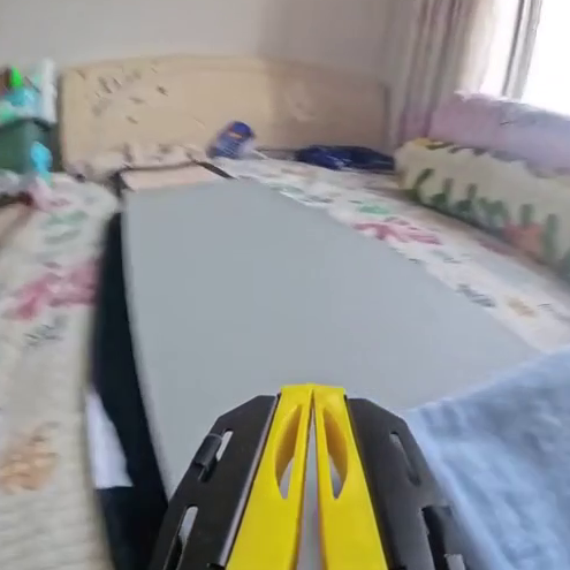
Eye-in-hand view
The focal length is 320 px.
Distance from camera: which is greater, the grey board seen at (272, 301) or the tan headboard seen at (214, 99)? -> The tan headboard.
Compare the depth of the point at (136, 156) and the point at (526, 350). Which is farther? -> The point at (136, 156).
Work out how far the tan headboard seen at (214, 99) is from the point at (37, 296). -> 163 cm.
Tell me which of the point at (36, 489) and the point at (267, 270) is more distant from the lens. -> The point at (267, 270).
